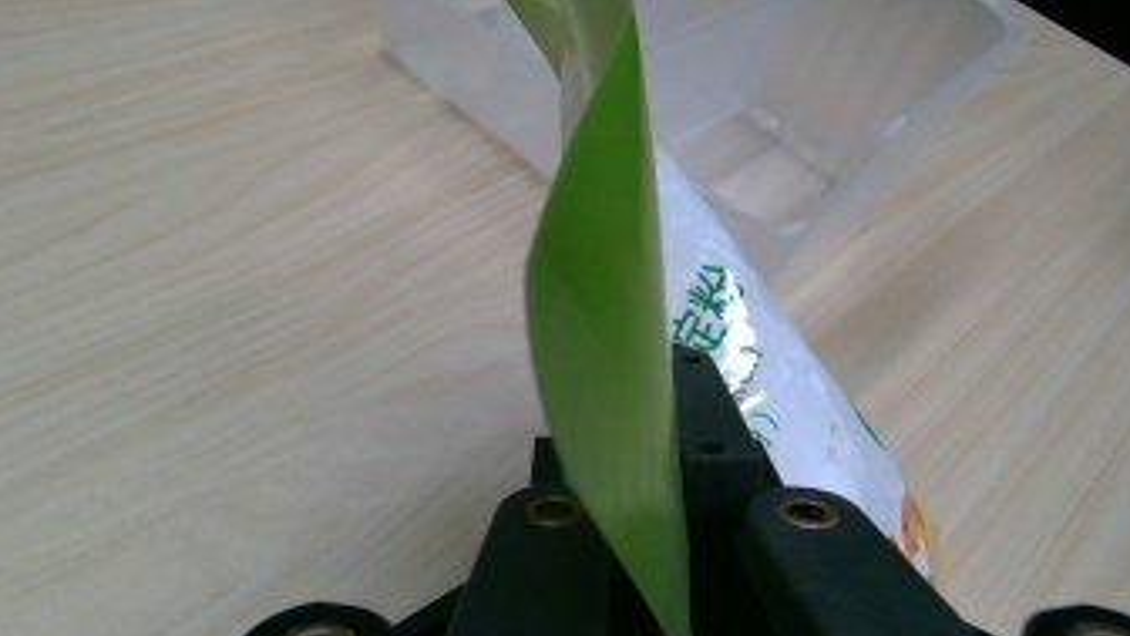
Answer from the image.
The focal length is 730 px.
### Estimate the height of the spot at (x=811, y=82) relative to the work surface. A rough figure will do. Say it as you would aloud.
Three centimetres

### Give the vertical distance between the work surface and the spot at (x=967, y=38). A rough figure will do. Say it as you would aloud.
Eight centimetres

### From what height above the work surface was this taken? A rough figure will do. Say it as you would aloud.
Twenty centimetres

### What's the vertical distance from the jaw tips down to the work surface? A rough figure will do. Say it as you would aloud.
Eleven centimetres

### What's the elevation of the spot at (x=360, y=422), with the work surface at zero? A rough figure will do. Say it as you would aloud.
Zero centimetres

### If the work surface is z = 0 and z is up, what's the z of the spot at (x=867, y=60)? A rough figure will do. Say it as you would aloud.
Five centimetres

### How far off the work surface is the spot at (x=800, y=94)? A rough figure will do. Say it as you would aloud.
Two centimetres

